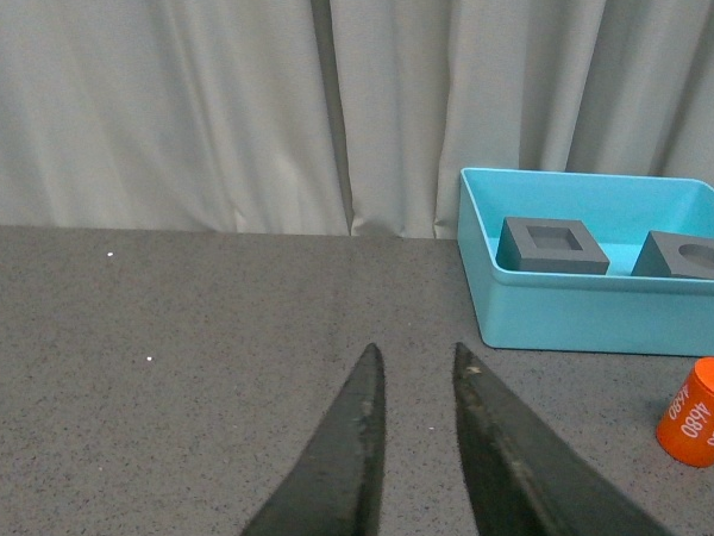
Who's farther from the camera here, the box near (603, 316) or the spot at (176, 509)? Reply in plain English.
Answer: The box near (603, 316) is farther.
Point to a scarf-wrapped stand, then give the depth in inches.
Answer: There isn't a scarf-wrapped stand in this view.
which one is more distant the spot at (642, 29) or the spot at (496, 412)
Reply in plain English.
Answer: I'd go with the spot at (642, 29).
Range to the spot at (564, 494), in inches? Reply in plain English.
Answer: 2.4 in.
